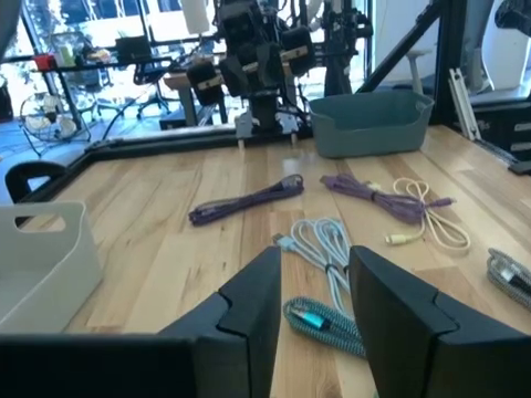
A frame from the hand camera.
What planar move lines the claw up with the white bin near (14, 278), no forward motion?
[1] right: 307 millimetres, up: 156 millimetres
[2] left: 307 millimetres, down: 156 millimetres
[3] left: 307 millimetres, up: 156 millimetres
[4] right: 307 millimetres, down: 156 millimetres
2
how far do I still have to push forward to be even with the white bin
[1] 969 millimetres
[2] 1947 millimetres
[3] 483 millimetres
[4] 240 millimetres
4
